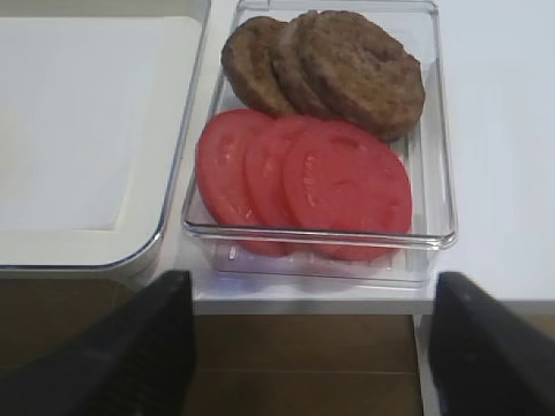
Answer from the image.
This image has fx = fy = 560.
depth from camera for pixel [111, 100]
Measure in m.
approximately 0.399m
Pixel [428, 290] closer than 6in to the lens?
no
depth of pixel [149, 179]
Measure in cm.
approximately 35.4cm
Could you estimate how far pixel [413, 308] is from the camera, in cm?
approximately 30.4cm
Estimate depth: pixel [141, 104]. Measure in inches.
approximately 15.6in
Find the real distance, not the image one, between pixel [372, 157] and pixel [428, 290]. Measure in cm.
approximately 8.2cm
